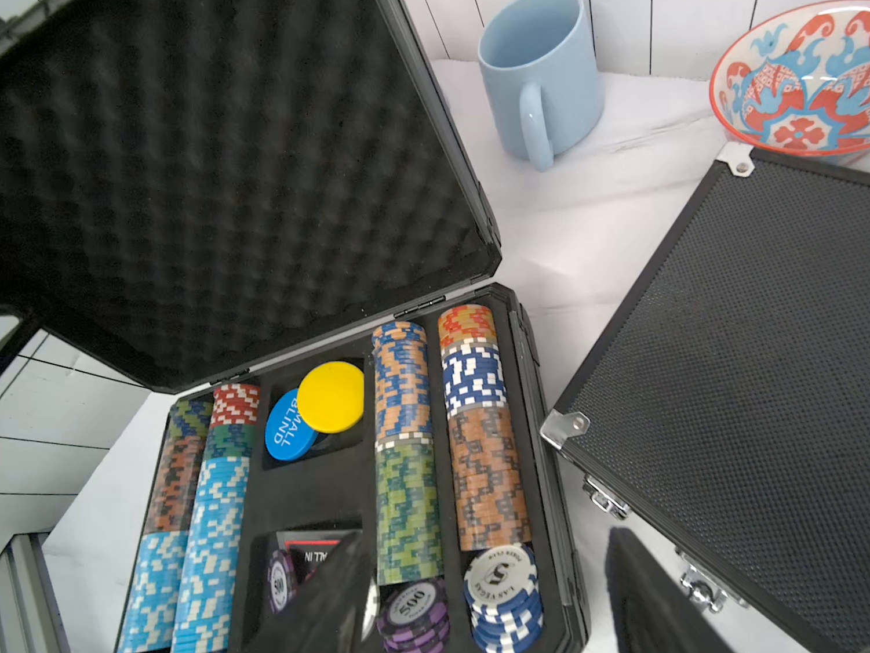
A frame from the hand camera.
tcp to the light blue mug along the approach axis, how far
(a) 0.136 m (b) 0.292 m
(b) 0.292 m
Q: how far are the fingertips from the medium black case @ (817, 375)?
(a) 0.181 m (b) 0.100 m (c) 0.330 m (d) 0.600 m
(a) 0.181 m
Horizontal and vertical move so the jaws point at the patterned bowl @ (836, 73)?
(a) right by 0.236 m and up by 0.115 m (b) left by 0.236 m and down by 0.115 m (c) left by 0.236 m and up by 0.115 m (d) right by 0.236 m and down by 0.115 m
(a) right by 0.236 m and up by 0.115 m
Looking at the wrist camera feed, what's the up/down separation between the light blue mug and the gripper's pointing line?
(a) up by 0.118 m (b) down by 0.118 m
(a) up by 0.118 m
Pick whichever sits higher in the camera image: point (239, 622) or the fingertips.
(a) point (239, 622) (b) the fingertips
(b) the fingertips
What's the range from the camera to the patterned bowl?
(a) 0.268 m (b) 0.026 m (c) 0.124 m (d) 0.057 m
(a) 0.268 m
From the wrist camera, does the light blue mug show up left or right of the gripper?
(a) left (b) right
(b) right
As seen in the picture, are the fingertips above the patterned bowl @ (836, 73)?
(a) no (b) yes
(a) no
